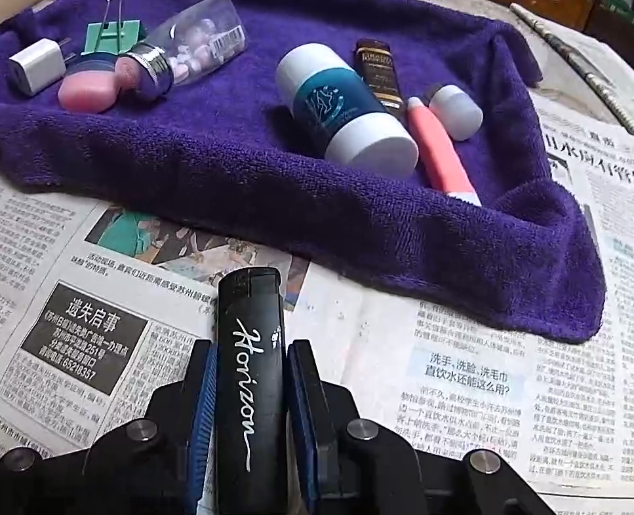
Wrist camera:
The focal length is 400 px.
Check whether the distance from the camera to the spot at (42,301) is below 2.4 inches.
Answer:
No
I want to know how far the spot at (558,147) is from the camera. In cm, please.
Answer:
About 22.6 centimeters
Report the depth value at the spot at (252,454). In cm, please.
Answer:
About 10.1 centimeters
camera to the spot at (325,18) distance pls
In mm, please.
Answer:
About 261 millimeters
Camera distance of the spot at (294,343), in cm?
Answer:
About 11.8 centimeters
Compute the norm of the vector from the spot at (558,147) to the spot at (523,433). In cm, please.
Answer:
About 18.7 centimeters
